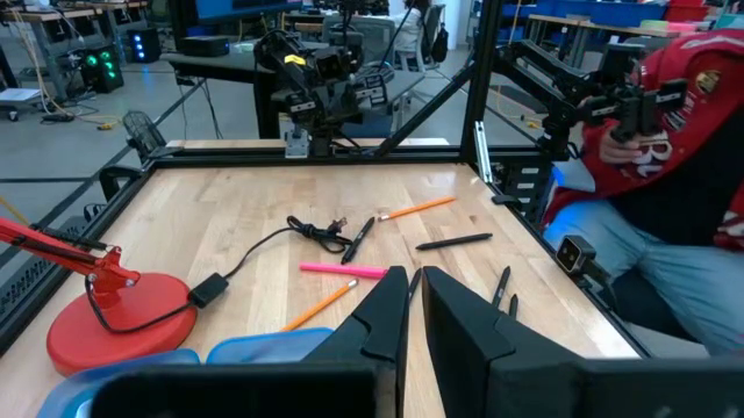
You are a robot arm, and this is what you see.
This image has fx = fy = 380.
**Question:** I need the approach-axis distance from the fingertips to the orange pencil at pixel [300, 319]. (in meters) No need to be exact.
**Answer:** 0.31 m

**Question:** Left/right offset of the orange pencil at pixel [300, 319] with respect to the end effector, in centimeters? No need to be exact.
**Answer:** left by 11 cm

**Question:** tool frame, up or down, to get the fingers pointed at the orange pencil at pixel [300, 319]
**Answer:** down

